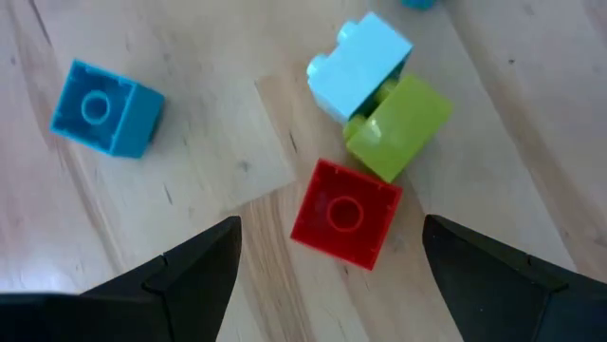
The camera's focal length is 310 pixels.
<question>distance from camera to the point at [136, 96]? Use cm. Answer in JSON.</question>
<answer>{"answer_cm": 12.4}</answer>
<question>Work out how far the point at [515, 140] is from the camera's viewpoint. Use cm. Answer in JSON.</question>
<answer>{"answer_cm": 12.4}</answer>
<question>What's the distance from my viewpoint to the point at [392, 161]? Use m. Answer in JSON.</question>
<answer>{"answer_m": 0.100}</answer>
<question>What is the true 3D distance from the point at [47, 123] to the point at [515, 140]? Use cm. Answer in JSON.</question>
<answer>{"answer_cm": 21.8}</answer>
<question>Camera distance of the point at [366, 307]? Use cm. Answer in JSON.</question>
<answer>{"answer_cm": 13.1}</answer>
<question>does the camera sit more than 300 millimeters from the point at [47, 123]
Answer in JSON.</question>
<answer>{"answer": false}</answer>
